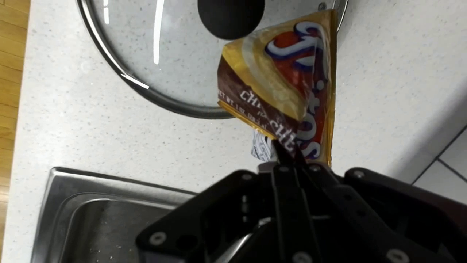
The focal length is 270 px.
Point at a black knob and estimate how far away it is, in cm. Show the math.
Location: (231, 16)
Edge pixels: (201, 20), (260, 20)
Size in pixels = 260 - 201 = 59 px
Real size ≈ 5.2 cm
Depth = focal length × real size / size in pixels = 270 × 5.2 / 59 = 23.8 cm
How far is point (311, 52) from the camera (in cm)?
15.2
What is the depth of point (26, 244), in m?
0.413
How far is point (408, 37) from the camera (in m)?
0.348
